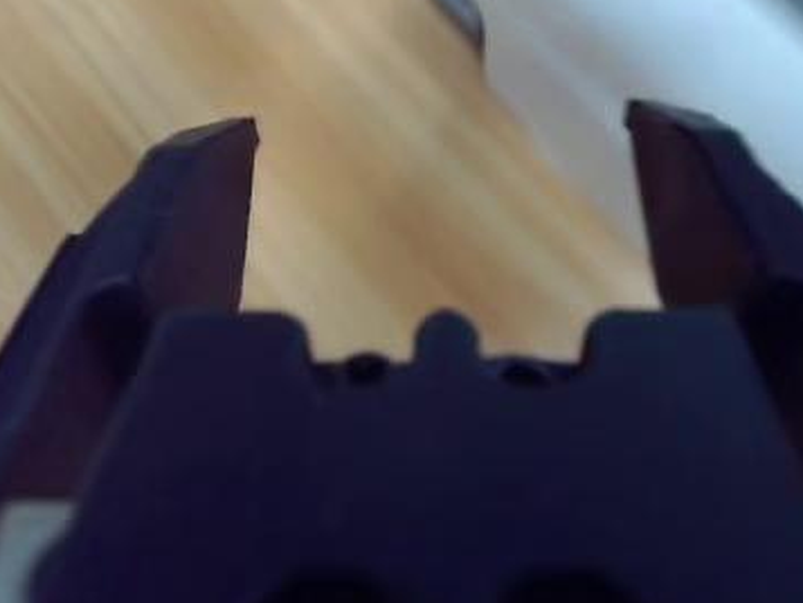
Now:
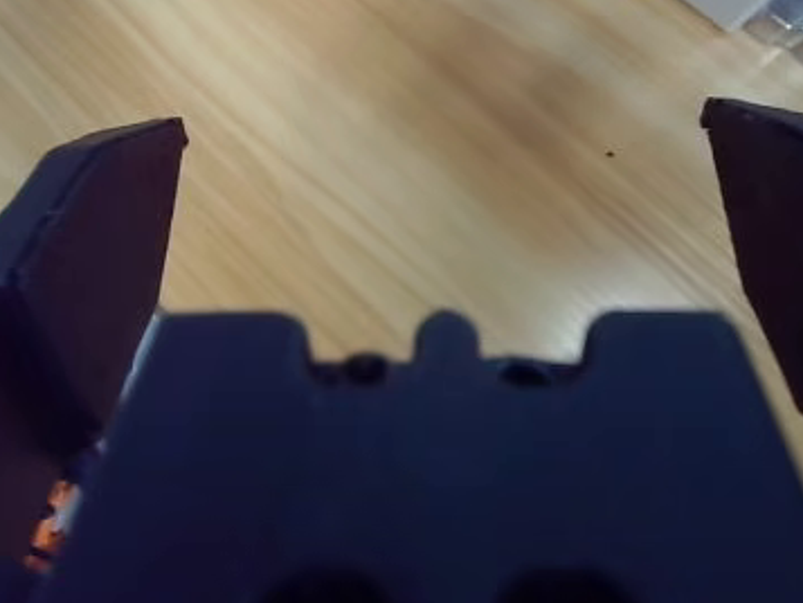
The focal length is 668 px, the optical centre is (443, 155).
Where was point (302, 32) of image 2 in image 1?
[340, 241]
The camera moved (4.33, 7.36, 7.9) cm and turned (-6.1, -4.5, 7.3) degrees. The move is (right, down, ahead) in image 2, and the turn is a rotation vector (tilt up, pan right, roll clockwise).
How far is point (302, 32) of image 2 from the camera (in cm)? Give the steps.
Same point in image 1: (340, 241)
Lens distortion: small
With the camera's turn undone = (340, 241) rotated by (6.1, 4.5, -7.3) degrees = (401, 178)
Shift in y = 178 - 32 = 146 px
Pixels from centre = 178 - 155 = 23 px
Depth = (focal length · move down - pixels from centre · move ahead) / shift = (668 · 7.36 - 23 · 7.9) / 146 = (4916.48 - 181.7) / 146 = 4734.78 / 146 = 32.4 cm
